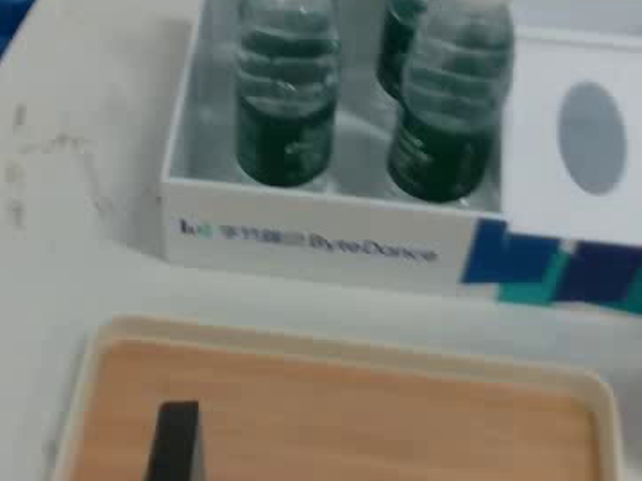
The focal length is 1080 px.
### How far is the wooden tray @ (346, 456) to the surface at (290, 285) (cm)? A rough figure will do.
12 centimetres

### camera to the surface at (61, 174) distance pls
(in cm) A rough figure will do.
70 centimetres

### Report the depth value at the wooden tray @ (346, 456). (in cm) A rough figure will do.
59 centimetres

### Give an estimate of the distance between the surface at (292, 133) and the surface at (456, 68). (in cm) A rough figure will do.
10 centimetres

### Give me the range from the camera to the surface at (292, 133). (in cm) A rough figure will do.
62 centimetres

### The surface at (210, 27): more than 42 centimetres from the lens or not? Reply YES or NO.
YES

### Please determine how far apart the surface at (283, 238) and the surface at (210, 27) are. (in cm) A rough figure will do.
17 centimetres

